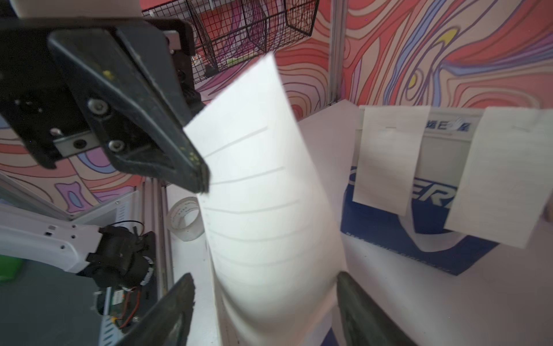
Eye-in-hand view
To point right at the white lined receipt at x=265, y=152, I need to shift 0.1 cm left and 6.4 cm up.
